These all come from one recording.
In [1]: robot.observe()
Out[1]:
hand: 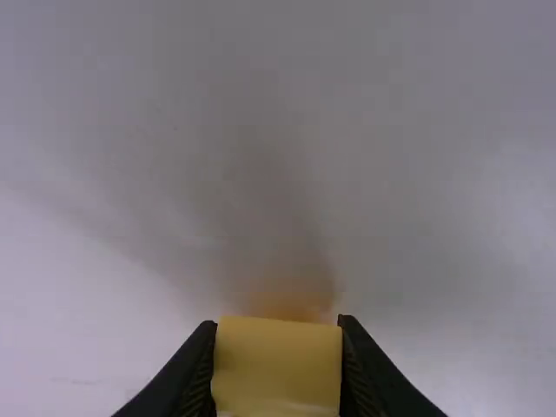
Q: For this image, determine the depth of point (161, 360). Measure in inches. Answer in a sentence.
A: The distance from the camera to point (161, 360) is 5.4 inches.
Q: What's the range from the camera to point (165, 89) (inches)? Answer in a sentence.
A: The range from the camera to point (165, 89) is 2.7 inches.
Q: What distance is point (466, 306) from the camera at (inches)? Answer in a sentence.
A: Along the camera's viewing axis, point (466, 306) is 3.7 inches out.
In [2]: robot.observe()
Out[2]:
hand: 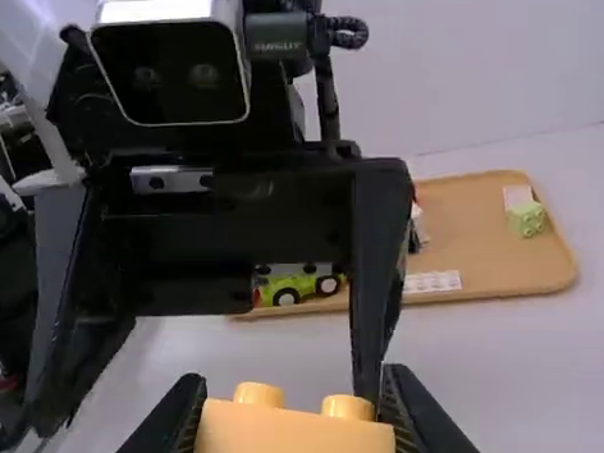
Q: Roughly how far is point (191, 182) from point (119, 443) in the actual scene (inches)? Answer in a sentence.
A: The straight-line distance between point (191, 182) and point (119, 443) is 13.4 inches.
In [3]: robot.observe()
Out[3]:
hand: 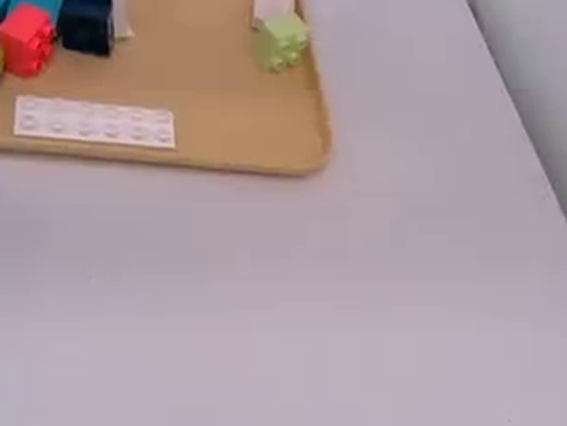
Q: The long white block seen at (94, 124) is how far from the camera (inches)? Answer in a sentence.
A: From the viewpoint of this photo, the long white block seen at (94, 124) is 17.0 inches away.
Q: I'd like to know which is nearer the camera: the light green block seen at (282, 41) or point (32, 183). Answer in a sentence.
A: Between the light green block seen at (282, 41) and point (32, 183), the one closer to the camera is point (32, 183).
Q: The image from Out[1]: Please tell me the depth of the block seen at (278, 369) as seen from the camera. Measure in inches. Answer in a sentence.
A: Seen from the camera, the block seen at (278, 369) lies at a depth of 3.2 inches.
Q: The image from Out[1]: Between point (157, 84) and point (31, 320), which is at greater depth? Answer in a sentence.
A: Given point (157, 84) and point (31, 320), the farther one from the lens is point (31, 320).
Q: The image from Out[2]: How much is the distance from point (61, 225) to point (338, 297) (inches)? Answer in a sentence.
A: The distance of point (61, 225) from point (338, 297) is about 16.0 inches.
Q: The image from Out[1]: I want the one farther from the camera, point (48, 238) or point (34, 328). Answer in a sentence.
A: Comparing how far point (48, 238) and point (34, 328) are from the camera, the farther is point (34, 328).
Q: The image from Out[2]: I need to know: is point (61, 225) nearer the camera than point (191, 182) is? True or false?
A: true
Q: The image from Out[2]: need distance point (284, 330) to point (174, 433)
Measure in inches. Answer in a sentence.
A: As the crow flies, point (284, 330) to point (174, 433) is 18.1 inches.
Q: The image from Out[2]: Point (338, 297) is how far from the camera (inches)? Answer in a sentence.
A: In camera coordinates, point (338, 297) has a depth of 21.4 inches.
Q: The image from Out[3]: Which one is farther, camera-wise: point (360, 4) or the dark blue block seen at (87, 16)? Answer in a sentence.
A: Of point (360, 4) and the dark blue block seen at (87, 16), the more remote from the camera is point (360, 4).
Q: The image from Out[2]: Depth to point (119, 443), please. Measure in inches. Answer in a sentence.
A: The z-distance from the camera to point (119, 443) is 17.2 inches.
